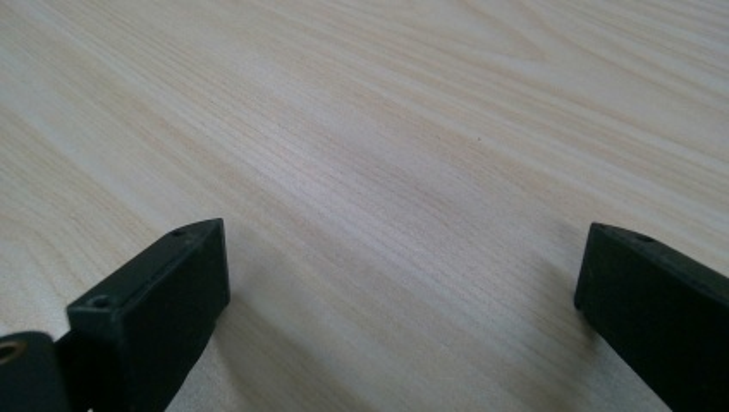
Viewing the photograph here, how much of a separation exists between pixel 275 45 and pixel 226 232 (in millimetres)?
79

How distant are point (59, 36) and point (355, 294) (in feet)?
0.51

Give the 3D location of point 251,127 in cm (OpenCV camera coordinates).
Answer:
(-3.7, -2.6, 12.5)

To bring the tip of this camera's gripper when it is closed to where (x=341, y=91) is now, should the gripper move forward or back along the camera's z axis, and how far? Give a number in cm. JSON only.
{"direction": "forward", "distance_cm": 2.0}

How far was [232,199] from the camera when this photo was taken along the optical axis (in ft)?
0.37

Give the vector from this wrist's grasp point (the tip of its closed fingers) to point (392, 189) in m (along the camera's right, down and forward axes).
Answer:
(0.000, -0.011, 0.002)

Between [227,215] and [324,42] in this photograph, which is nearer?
[227,215]

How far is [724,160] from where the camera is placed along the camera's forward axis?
119 millimetres

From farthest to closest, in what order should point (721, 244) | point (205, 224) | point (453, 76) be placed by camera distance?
point (453, 76)
point (721, 244)
point (205, 224)

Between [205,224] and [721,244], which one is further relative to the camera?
[721,244]

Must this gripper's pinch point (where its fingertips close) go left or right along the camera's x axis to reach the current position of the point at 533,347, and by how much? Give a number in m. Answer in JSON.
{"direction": "right", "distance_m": 0.034}

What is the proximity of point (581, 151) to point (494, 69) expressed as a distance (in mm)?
43

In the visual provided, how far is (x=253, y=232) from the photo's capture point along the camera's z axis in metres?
0.11

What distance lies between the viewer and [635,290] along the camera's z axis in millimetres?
69

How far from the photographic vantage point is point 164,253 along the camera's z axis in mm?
65

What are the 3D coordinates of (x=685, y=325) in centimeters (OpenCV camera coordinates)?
(5.1, 1.9, 5.9)

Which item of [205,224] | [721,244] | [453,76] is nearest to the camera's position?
[205,224]

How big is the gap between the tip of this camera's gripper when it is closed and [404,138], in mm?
31

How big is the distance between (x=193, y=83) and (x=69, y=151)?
0.149ft

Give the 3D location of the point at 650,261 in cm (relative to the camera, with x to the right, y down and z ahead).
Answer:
(5.1, 1.0, 6.5)

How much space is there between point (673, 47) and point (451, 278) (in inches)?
5.19

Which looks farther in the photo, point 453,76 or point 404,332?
point 453,76

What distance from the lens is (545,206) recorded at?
0.366 feet

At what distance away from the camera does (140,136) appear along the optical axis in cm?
12.3

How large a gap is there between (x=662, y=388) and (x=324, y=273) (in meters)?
0.07

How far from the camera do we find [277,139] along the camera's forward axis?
4.82 inches

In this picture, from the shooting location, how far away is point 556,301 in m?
0.10
